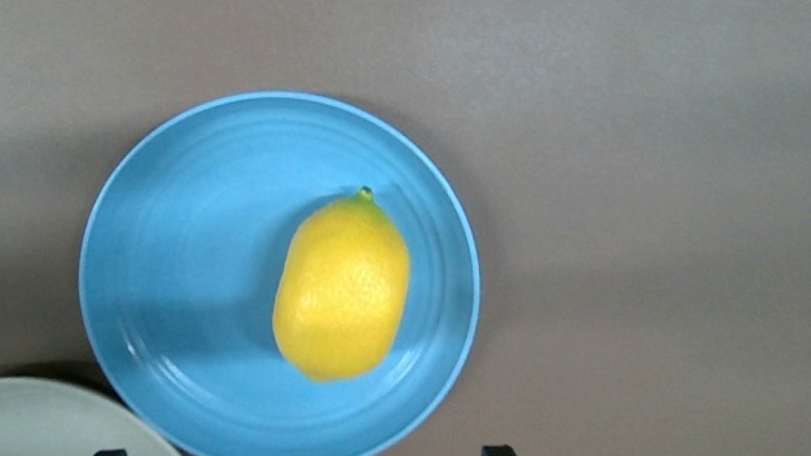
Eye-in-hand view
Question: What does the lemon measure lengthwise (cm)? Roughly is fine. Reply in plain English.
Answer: Probably 9 centimetres.

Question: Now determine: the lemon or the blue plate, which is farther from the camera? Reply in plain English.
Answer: Farther: the blue plate

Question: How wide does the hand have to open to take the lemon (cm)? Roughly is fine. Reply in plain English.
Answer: I'd estimate 6 centimetres.

